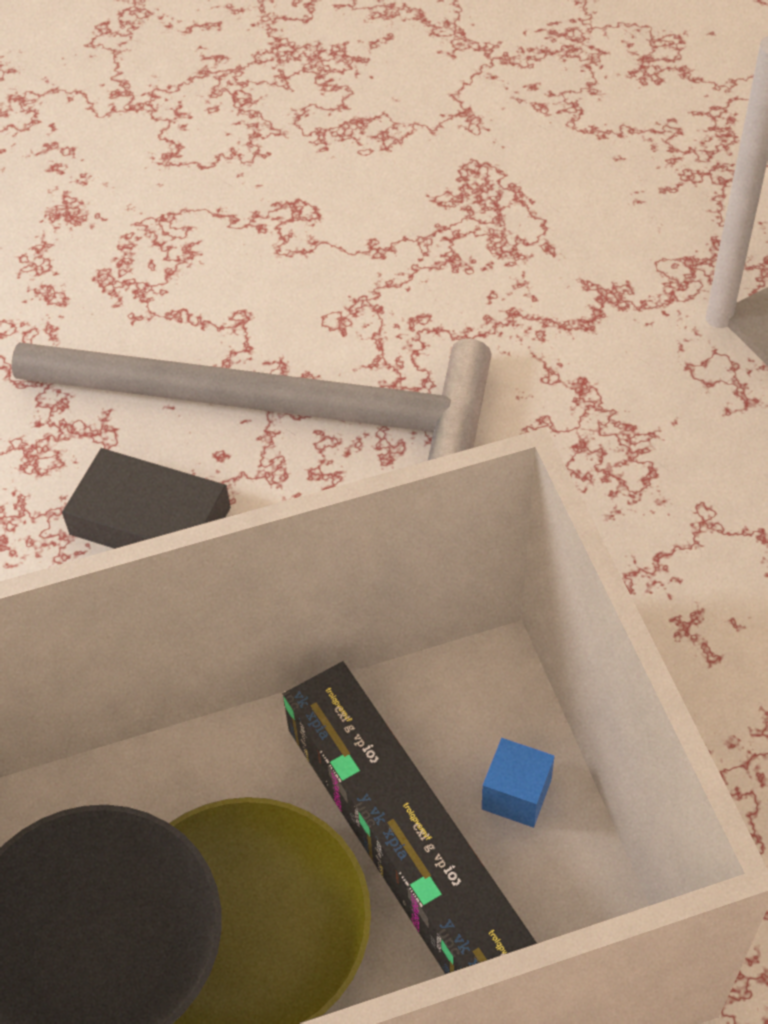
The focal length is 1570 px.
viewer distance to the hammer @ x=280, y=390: 1012 millimeters
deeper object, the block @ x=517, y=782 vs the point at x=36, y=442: the point at x=36, y=442
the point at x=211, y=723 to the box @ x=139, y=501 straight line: 151 millimeters
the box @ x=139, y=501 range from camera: 961 millimeters
